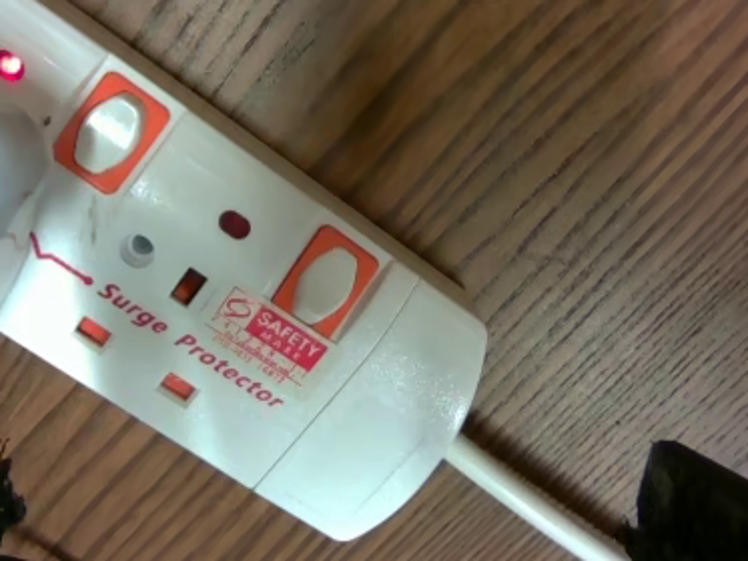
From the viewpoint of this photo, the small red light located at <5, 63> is 5.0 inches away.
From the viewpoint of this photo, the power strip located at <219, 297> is 5.5 inches away.
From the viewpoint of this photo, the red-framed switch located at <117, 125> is 5.2 inches away.
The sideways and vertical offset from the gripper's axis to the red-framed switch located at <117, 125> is 1.7 inches to the left and 1.4 inches up.
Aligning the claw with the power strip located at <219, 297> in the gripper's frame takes 0.9 inches to the left and 0.0 inches up.
